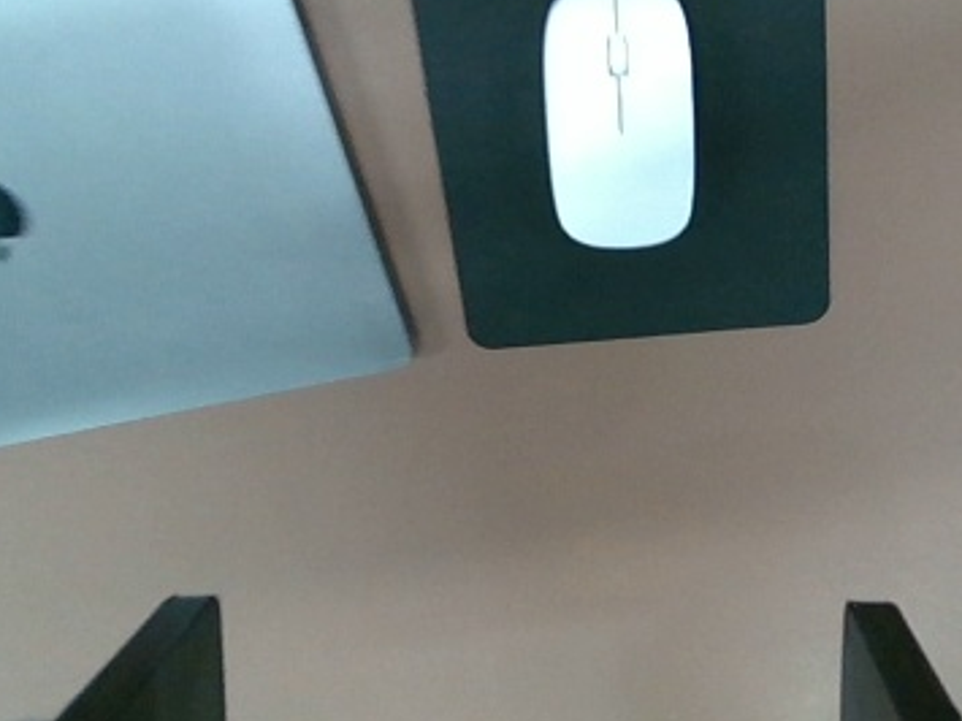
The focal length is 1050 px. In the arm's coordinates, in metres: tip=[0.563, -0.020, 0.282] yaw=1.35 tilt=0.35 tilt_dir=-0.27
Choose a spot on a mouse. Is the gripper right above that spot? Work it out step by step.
Mouse: pixel (621, 96)
Going straight down, the gripper lands at: (584, 88)
Offset right in the picture: about 0.015 m
Offset up in the picture: about -0.003 m
Picture right, in the arm's axes = (cos(yaw), sin(yaw)) = (cos(1.35), sin(1.35)) = (0.219, 0.976)
Picture up, in the arm's axes = (-sin(yaw), cos(yaw)) = (-0.976, 0.219)
Move = offset right * picture right + offset up * picture up = 0.015 * (0.219, 0.976) + (-0.003) * (-0.976, 0.219) = (0.006, 0.014) m
New position = tip + move = (0.563, -0.020) + (0.006, 0.014) = (0.569, -0.006) m
Length of the move = sqrt(0.006^2 + 0.014^2) = 0.015 m
Lined up (within 0.02 m)? 0.015 < 0.02, so yes
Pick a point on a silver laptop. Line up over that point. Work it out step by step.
Silver laptop: pixel (42, 191)
Going straight down, the gripper lands at: (584, 88)
Offset right in the picture: about -0.225 m
Offset up in the picture: about -0.039 m
Picture right, in the arm's axes = (cos(yaw), sin(yaw)) = (cos(1.35), sin(1.35)) = (0.219, 0.976)
Picture up, in the arm's axes = (-sin(yaw), cos(yaw)) = (-0.976, 0.219)
Move = offset right * picture right + offset up * picture up = -0.225 * (0.219, 0.976) + (-0.039) * (-0.976, 0.219) = (-0.011, -0.228) m
New position = tip + move = (0.563, -0.020) + (-0.011, -0.228) = (0.552, -0.248) m
Length of the move = sqrt((-0.011)^2 + (-0.228)^2) = 0.228 m
Lined up before the move (within 0.02 m)? 0.228 >= 0.02, so no
